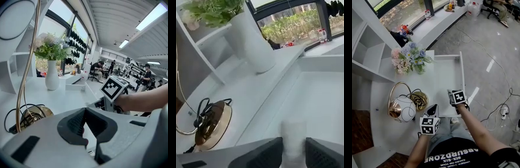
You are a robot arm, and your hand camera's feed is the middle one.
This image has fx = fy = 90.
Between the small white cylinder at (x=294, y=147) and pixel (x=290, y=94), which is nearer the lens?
small white cylinder at (x=294, y=147)
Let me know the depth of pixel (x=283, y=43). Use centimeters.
116.5
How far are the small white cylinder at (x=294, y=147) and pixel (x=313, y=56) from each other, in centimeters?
37.3
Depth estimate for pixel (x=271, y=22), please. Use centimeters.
105.1
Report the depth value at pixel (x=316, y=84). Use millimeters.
315
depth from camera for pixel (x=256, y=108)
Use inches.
8.9
